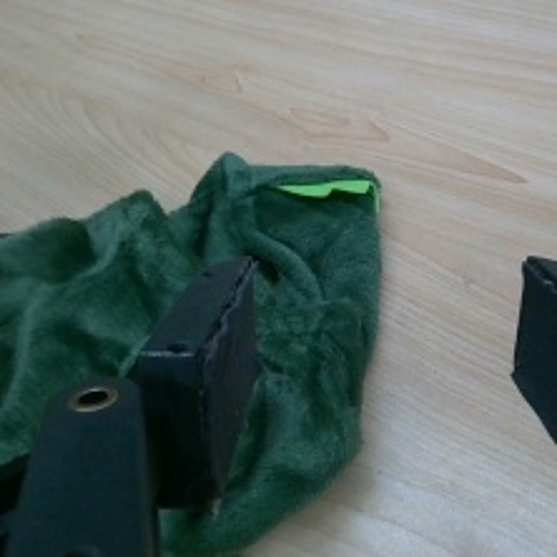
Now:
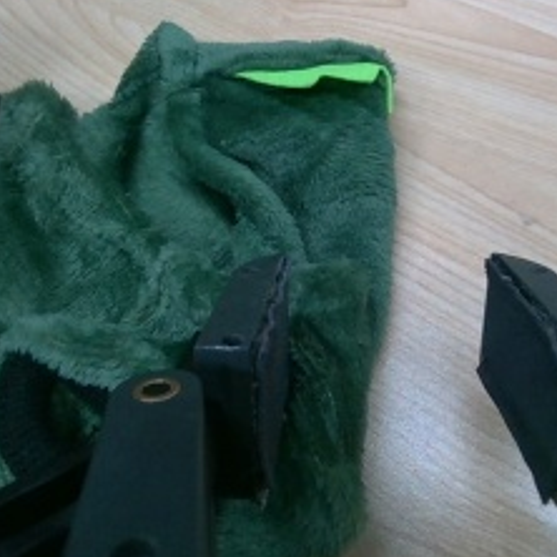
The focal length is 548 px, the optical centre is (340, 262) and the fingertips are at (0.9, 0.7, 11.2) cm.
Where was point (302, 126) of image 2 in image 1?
[320, 220]
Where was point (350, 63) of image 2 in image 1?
[350, 180]
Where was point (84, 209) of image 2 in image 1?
[176, 273]
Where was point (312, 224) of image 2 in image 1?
[327, 282]
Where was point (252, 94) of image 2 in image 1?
[287, 199]
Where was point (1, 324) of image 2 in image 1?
[125, 344]
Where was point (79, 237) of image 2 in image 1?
[173, 290]
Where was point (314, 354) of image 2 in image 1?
[331, 354]
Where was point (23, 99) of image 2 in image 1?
[135, 201]
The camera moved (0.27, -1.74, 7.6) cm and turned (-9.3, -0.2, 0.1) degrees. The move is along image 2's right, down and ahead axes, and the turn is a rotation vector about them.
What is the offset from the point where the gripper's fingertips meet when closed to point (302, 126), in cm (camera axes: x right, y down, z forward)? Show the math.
In image 1: (320, 220)
Lens distortion: small
Without the rotation = (320, 220) rotated by (9.3, 0.2, -0.1) degrees = (321, 129)
Shift in x = 321 - 302 = 19 px
Pixels from centre = 321 - 340 = -19 px
Depth = (focal length × move right - pixels from centre × move ahead) / shift = (548 × 0.27 - (-19) × 7.6) / 19 = (147.96 - (-144.4)) / 19 = 292.36 / 19 = 15.4 cm
Right of the camera = (x - centre x) × depth / focal length = (302 - 340) × 15.4 / 548 = -1.1 cm
Down from the camera = (y - centre y) × depth / focal length = (126 - 262) × 15.4 / 548 = -3.8 cm
Offset = (right, down, depth) - fingertips = (-1.1, -3.8, 15.4) - (0.9, 0.7, 11.2) = (-2.0, -4.5, 4.2) cm
If I closed now, would that point be between the fingertips? no
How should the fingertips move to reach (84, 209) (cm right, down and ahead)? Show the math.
In image 1: (176, 273)
Lens distortion: small
Without the rotation = (176, 273) rotated by (9.3, 0.2, -0.1) degrees = (176, 184)
Shift in x = 176 - 84 = 92 px
Pixels from centre = 176 - 340 = -164 px
Depth = (focal length × move right - pixels from centre × move ahead) / shift = (548 × 0.27 - (-164) × 7.6) / 92 = (147.96 - (-1246.4)) / 92 = 1394.36 / 92 = 15.2 cm
Right of the camera = (x - centre x) × depth / focal length = (84 - 340) × 15.2 / 548 = -7.1 cm
Down from the camera = (y - centre y) × depth / focal length = (209 - 262) × 15.2 / 548 = -1.5 cm
Offset = (right, down, depth) - fingertips = (-7.1, -1.5, 15.2) - (0.9, 0.7, 11.2) = (-8.0, -2.2, 4.0) cm
If I closed now, would that point be between the fingertips? no
